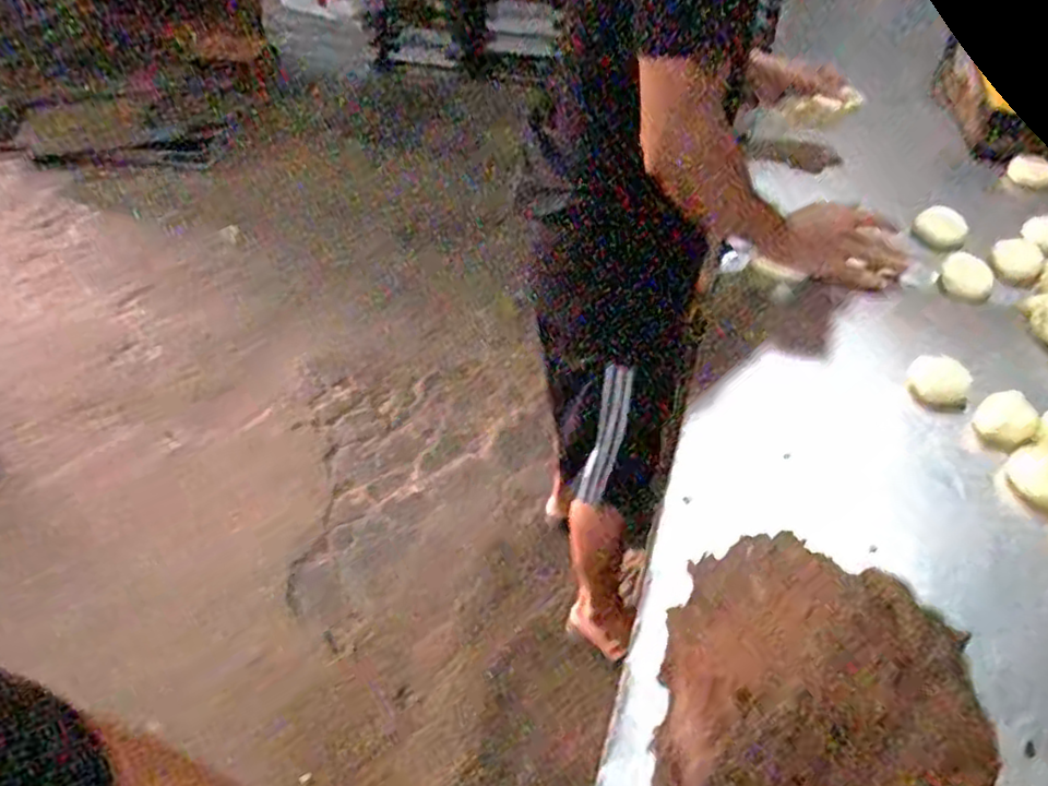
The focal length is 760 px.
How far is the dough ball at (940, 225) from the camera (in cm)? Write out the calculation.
Edges: (911, 228), (969, 228)
Actual span ≈ 7.3 cm
Apparent span = 969 - 911 = 58 px
Distance from the camera = focal length × actual span / apparent span = 760 × 7.3 / 58 = 95.7 cm
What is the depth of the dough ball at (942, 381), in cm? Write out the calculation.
Edges: (905, 381), (972, 381)
Actual span ≈ 7.0 cm
Apparent span = 972 - 905 = 67 px
Distance from the camera = focal length × actual span / apparent span = 760 × 7.0 / 67 = 79.4 cm
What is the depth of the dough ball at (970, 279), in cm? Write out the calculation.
Edges: (939, 277), (994, 277)
Actual span ≈ 6.8 cm
Apparent span = 994 - 939 = 55 px
Distance from the camera = focal length × actual span / apparent span = 760 × 6.8 / 55 = 94.0 cm
